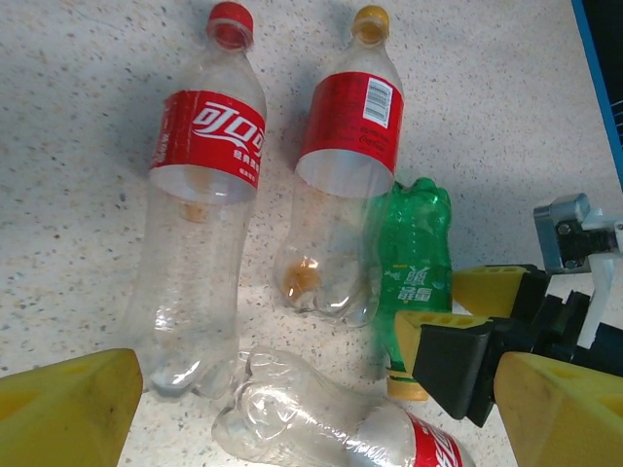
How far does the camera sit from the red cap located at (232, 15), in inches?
9.6
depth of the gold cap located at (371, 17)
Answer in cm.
30.4
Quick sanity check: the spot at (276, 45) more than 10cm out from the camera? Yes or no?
yes
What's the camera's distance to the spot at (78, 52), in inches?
9.2
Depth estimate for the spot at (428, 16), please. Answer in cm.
42.2
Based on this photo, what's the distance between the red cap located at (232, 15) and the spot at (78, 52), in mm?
98
